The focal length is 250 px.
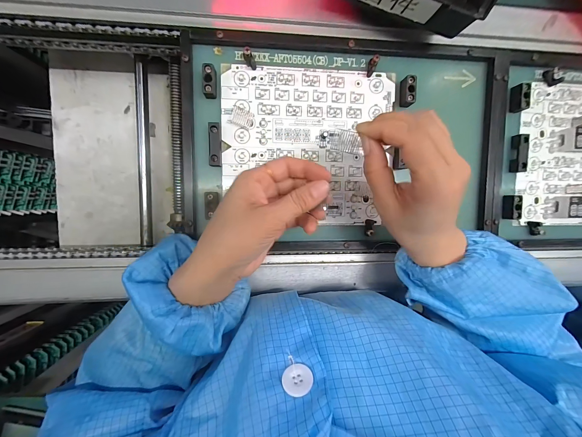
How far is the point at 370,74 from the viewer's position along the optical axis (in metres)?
0.28

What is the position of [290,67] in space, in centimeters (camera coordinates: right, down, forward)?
(0.0, -16.9, 27.9)

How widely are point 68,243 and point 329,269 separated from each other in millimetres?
380

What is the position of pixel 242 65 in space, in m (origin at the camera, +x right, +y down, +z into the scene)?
(-0.053, -0.168, 0.273)

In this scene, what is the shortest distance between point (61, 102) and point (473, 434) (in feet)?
1.82

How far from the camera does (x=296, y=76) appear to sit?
0.28m

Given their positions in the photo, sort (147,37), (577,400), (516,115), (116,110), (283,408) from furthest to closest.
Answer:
(116,110) → (516,115) → (147,37) → (577,400) → (283,408)

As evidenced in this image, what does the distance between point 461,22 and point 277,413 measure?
0.36 m

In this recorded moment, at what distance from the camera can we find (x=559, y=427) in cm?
14.5

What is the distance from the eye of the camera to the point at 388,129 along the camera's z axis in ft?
0.59

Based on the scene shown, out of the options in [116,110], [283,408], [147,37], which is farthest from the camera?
[116,110]

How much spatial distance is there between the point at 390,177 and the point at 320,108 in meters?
0.13

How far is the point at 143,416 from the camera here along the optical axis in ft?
0.65

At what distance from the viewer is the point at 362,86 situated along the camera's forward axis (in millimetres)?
287

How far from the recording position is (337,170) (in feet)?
0.95

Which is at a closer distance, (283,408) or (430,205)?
(283,408)

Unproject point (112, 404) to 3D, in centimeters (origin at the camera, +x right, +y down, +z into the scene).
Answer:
(-14.4, 15.0, 20.0)

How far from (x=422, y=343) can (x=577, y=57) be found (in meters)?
0.40

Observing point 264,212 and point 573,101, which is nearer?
point 264,212

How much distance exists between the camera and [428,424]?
0.465ft

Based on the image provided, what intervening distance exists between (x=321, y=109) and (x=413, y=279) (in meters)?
0.21

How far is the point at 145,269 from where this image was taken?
19.8 cm

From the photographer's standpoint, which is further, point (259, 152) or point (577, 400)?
point (259, 152)
